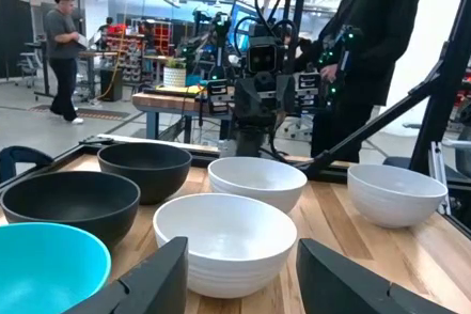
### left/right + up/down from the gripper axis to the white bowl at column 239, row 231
1.8 cm right; 13.9 cm down

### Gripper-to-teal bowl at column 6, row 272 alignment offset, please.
20.5 cm left; 12.0 cm down

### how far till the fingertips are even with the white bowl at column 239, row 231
roughly 30.4 cm

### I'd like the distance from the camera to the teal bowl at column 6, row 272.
roughly 31.7 cm

